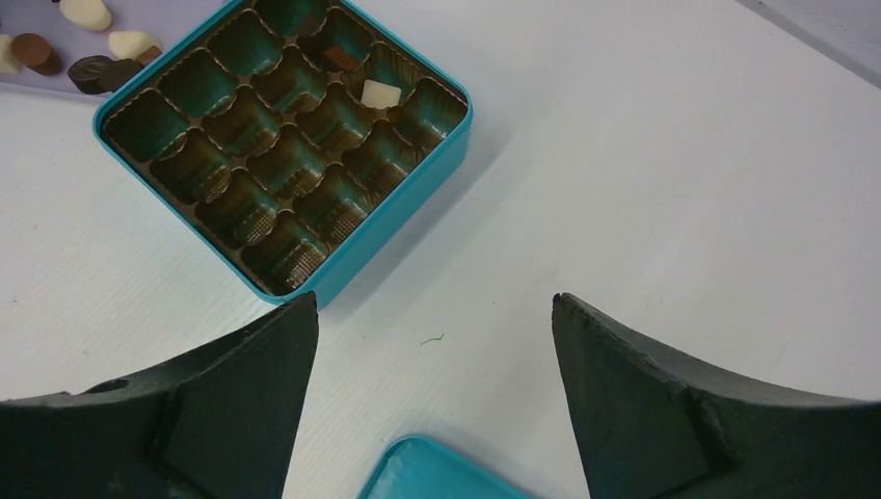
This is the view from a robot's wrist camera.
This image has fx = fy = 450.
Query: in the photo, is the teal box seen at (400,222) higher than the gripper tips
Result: Yes.
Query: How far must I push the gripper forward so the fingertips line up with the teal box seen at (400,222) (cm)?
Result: About 13.4 centimetres along the axis.
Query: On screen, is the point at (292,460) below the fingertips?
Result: Yes.
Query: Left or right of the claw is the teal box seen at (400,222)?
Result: Left, that's it.
